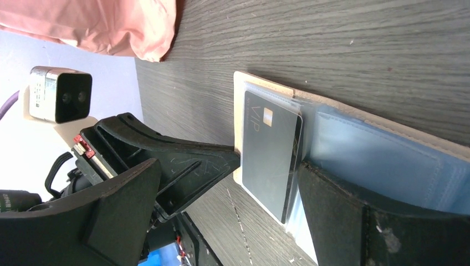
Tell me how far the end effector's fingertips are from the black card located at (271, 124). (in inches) 1.5
